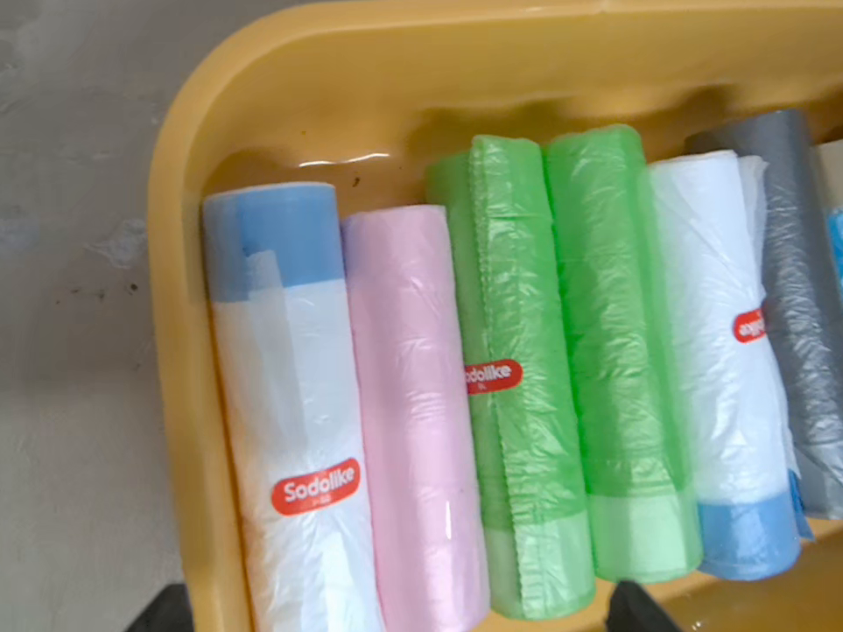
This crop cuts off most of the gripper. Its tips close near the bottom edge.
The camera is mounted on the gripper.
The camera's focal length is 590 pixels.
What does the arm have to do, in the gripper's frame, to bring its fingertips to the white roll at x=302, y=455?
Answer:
Move the gripper 2.9 cm to the left, 3.3 cm down and 6.7 cm forward.
